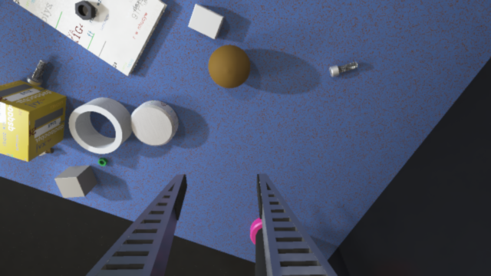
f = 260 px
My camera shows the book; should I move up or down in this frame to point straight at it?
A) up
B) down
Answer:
A)
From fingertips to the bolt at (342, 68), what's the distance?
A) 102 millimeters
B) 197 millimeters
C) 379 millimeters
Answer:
C)
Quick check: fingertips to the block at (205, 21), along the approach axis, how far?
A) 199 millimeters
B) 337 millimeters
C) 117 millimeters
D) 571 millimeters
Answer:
B)
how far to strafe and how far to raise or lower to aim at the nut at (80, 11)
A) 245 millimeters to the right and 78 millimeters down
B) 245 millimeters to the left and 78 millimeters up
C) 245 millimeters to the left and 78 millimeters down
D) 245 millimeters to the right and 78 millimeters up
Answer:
B)
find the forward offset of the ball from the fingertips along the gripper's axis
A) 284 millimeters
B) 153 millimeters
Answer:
A)
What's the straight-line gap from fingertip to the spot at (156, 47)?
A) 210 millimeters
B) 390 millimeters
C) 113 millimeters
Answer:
B)
